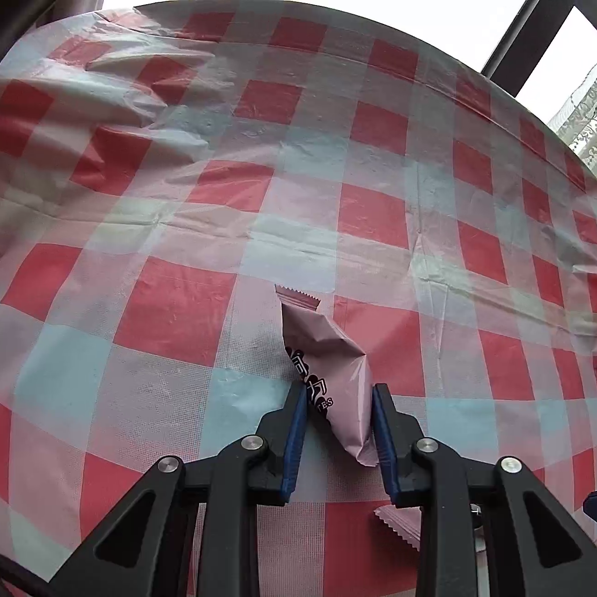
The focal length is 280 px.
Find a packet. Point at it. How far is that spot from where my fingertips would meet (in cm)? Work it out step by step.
Where the fingertips would meet: at (337, 389), depth: about 13.1 cm
Packet: at (328, 361), depth: about 11.9 cm
Forward = object depth - fingertip depth = 11.9 - 13.1 = -1.2 cm
Right of the fingertips: about -0.4 cm
Down from the fingertips: about -1.5 cm
Straight-line distance = sqrt(forward^2 + right^2 + down^2) = sqrt((-1.2)^2 + (-0.4)^2 + (-1.5)^2) = 2.0 cm
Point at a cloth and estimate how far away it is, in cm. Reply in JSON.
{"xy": [172, 160], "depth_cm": 17.7}
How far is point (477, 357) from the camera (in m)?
0.18
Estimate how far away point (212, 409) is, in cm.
11.3
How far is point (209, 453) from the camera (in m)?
0.10
